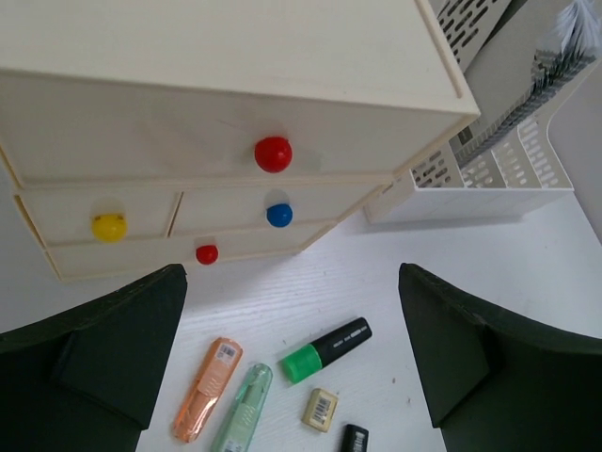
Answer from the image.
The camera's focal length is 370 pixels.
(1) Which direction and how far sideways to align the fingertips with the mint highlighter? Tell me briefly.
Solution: Roughly 1.8 in left.
